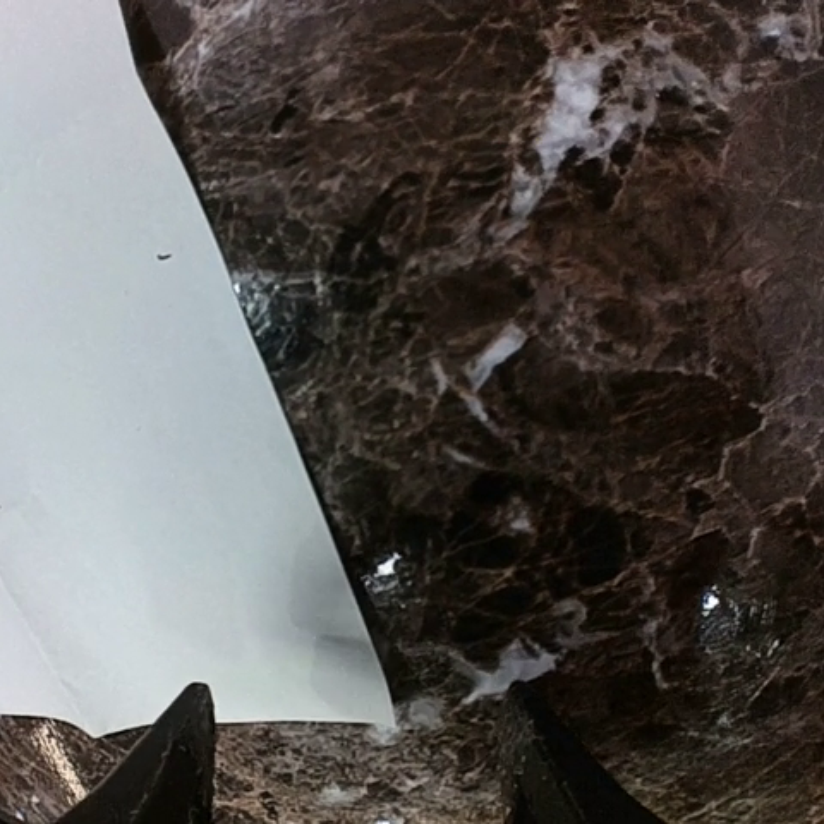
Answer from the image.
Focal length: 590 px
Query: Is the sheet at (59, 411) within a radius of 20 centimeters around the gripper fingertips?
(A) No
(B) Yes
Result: (B)
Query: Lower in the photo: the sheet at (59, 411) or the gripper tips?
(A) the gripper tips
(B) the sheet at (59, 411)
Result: (A)
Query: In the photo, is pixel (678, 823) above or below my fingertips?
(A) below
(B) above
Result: (A)
